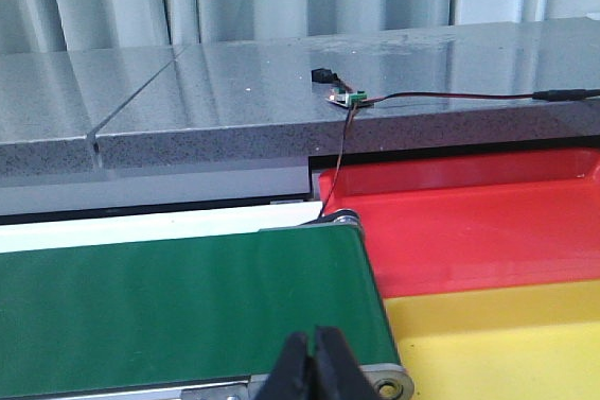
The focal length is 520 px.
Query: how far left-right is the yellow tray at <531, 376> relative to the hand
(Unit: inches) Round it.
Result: 5 inches right
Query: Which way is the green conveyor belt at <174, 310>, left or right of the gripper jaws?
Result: Left
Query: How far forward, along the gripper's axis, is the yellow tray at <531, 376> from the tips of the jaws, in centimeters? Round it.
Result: Roughly 19 centimeters
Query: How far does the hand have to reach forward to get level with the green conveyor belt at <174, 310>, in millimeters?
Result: Roughly 175 millimeters
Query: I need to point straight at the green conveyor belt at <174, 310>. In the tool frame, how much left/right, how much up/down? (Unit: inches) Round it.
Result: 3 inches left, 3 inches down
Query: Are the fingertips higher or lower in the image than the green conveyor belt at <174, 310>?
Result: Lower
